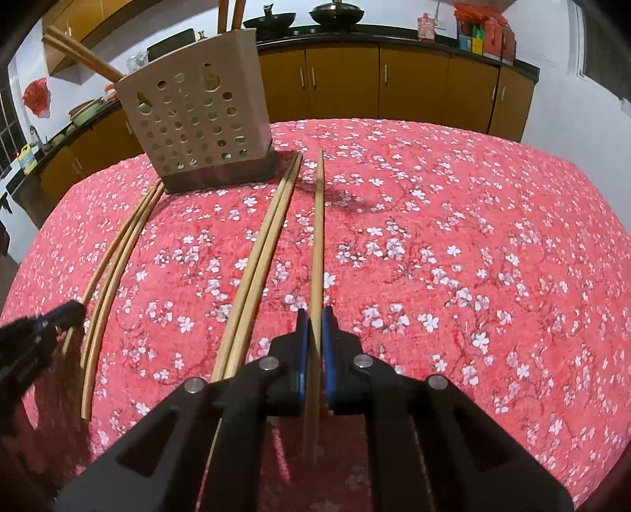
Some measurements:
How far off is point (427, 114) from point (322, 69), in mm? Straight line: 660 mm.
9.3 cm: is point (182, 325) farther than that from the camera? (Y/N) Y
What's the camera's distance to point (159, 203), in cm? It's roughly 22 cm from the lens.
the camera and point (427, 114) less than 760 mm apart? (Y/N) N
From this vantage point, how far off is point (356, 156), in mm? 236 mm, roughly.
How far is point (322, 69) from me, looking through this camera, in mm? The depth is 960 mm.
